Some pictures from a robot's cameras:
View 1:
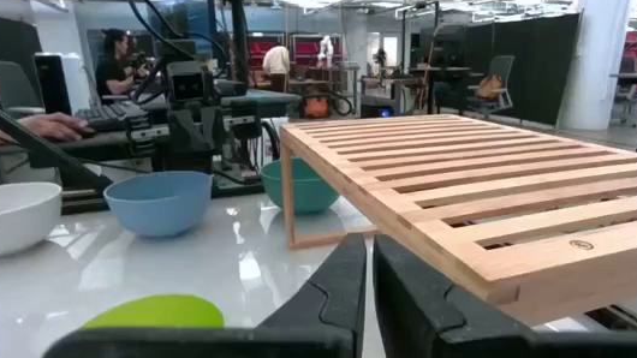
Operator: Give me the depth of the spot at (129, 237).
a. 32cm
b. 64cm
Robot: b.
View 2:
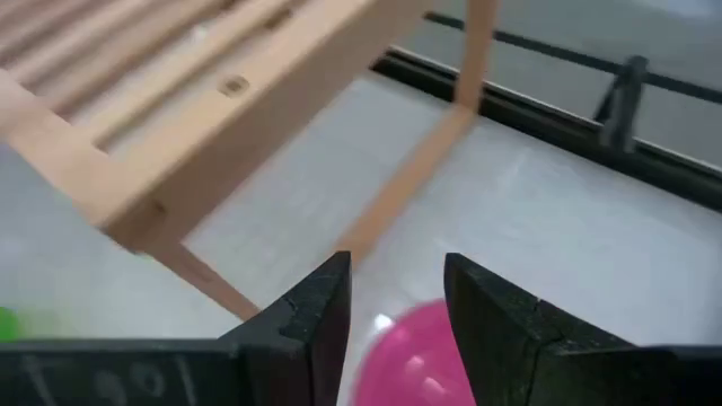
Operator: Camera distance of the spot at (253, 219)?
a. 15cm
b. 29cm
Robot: b.
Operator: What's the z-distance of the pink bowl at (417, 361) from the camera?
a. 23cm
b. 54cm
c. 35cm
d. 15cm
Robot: a.
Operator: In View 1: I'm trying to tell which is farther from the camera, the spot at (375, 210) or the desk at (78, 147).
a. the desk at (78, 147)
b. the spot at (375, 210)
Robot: a.
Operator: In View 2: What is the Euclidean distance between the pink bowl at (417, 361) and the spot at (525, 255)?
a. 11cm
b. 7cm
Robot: a.
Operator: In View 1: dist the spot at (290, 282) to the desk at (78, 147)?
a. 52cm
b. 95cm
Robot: b.
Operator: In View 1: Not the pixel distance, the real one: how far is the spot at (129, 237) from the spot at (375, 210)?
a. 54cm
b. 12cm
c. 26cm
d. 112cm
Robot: a.
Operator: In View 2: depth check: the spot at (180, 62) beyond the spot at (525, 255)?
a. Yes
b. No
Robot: b.
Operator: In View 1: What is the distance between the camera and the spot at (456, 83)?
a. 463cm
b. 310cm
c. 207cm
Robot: a.
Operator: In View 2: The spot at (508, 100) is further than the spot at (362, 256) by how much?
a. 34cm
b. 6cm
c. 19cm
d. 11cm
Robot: b.
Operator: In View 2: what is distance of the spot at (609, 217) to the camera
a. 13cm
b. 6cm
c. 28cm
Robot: c.
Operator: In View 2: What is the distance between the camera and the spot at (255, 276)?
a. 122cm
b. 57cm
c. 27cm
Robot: c.
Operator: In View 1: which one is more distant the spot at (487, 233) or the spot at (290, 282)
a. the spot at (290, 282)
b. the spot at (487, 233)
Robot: a.
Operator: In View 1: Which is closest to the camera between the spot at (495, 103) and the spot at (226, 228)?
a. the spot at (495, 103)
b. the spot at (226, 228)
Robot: b.
